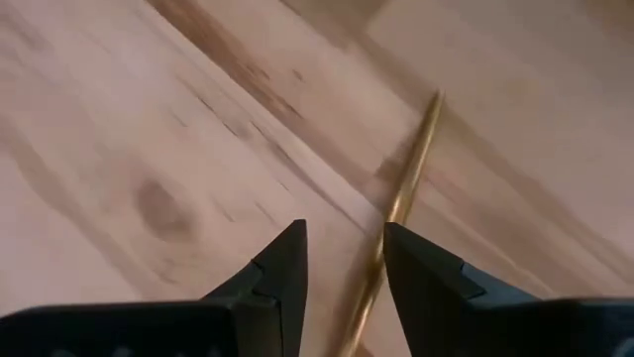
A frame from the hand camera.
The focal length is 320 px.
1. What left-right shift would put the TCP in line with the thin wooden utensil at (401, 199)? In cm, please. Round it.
2 centimeters to the right
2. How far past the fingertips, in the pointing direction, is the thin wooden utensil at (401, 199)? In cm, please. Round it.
Roughly 3 centimeters
